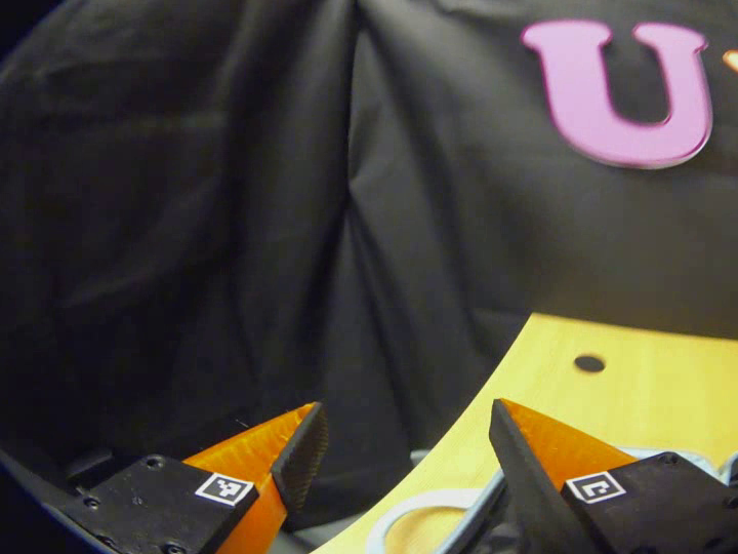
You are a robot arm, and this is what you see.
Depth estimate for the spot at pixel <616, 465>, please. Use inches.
2.5 inches
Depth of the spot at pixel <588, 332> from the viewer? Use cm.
45.2 centimetres
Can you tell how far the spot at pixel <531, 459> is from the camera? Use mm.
82 millimetres
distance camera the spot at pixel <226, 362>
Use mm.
587 millimetres
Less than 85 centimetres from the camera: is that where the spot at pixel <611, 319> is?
yes
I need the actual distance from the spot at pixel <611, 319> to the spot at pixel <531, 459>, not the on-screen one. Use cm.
52.4 centimetres
